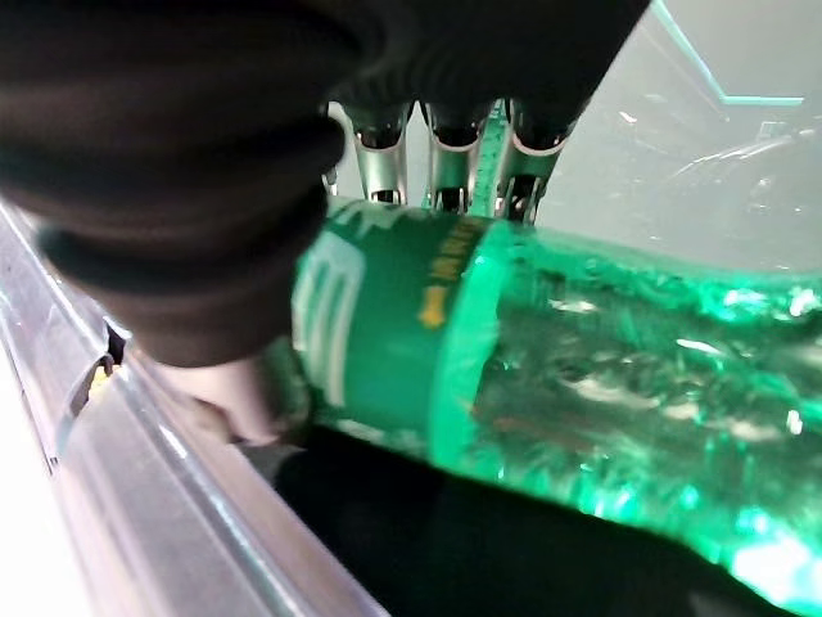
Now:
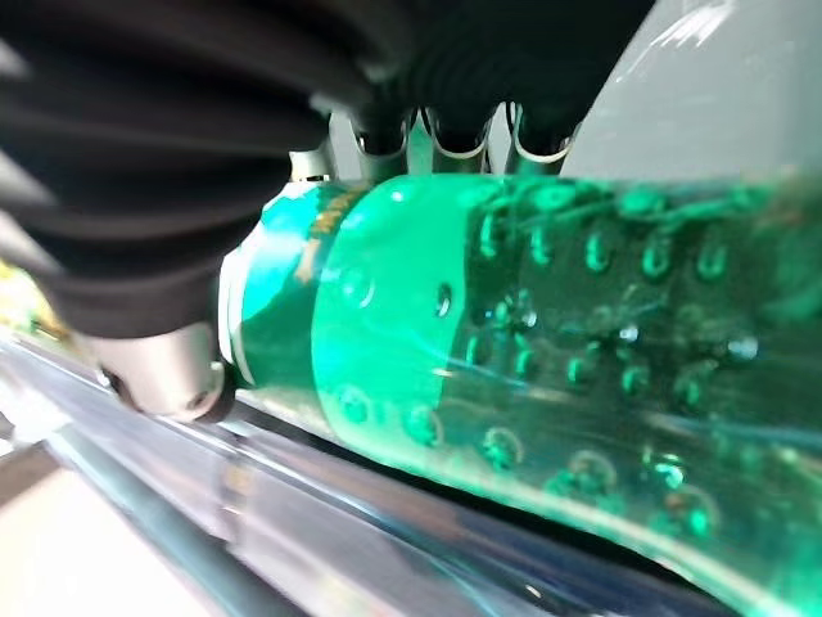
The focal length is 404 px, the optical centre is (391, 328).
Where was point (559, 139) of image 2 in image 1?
on the gripper
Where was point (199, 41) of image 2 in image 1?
on the gripper
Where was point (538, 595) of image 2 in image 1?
out of view
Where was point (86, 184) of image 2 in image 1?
on the gripper
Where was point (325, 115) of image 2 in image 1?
on the gripper
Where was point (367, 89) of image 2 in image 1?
on the gripper
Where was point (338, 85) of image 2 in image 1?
on the gripper
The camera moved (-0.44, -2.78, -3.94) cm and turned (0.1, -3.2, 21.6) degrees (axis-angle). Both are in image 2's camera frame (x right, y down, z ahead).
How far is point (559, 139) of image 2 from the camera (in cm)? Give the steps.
In image 1: it moves with the camera, so can't triangulate
Depth by eye ≈ 8.9 cm
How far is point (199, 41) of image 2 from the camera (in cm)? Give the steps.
In image 1: it moves with the camera, so can't triangulate
Depth by eye ≈ 4.2 cm
